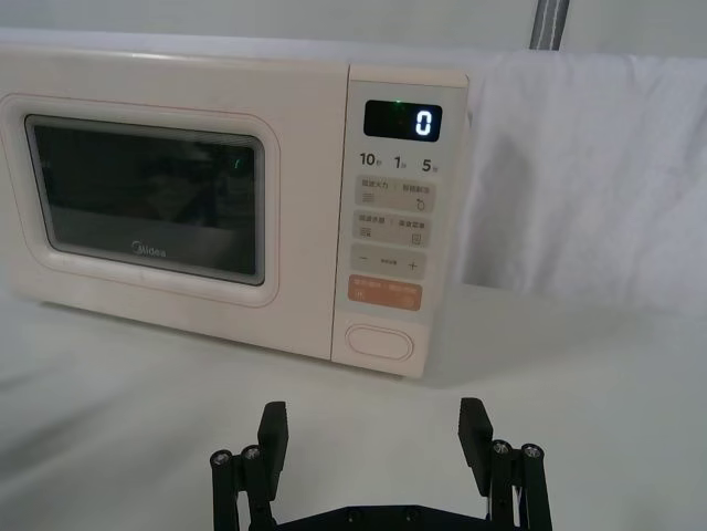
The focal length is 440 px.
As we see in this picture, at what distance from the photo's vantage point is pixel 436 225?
0.317 metres

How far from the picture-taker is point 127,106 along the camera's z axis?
1.095ft

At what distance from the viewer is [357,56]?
1.971 ft

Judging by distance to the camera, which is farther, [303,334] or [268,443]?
[303,334]

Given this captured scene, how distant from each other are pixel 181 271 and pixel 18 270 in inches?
7.19

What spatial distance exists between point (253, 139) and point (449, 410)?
10.39 inches

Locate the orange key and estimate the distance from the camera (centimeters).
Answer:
(387, 295), 34.5 centimeters

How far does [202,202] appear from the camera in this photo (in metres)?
0.361

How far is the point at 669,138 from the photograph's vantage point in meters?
0.556

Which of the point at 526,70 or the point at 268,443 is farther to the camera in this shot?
the point at 526,70

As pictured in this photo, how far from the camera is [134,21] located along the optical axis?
81.0 centimetres

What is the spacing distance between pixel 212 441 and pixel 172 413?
0.045m

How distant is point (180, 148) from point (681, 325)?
59.0 centimetres

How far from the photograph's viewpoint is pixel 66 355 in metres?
0.380

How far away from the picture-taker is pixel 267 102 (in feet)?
1.024

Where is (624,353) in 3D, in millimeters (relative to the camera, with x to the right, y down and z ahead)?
(288, 91, 457)

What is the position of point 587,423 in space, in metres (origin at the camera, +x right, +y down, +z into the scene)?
(0.193, 0.127, 0.354)

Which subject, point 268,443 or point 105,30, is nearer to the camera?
point 268,443
